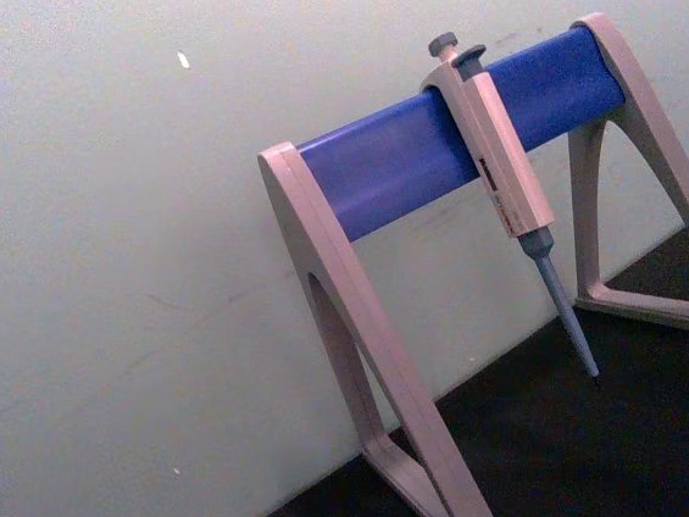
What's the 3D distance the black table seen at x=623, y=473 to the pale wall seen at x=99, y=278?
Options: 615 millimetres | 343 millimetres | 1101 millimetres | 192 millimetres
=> 343 millimetres
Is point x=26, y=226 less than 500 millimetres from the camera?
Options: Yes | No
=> Yes
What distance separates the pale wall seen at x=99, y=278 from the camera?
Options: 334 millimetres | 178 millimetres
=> 334 millimetres
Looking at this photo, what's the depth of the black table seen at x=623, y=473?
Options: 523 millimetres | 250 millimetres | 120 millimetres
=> 250 millimetres
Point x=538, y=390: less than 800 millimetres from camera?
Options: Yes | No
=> Yes
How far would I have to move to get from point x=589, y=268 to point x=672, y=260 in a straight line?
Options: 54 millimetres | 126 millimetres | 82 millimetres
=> 82 millimetres
